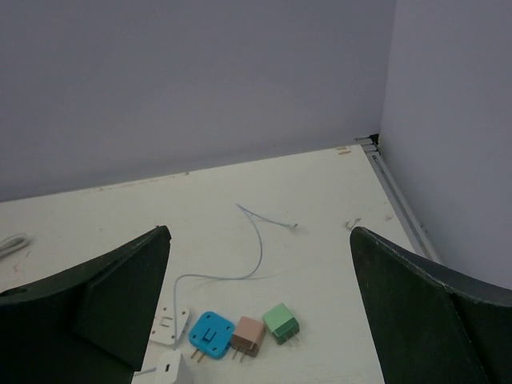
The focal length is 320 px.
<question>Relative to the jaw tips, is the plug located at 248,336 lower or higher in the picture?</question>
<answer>lower</answer>
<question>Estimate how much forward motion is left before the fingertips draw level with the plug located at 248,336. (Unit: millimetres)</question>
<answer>55</answer>
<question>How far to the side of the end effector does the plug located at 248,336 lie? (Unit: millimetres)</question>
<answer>left: 19</answer>
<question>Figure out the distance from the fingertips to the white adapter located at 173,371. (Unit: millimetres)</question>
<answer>348</answer>
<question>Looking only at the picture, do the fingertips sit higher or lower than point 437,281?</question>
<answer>higher</answer>
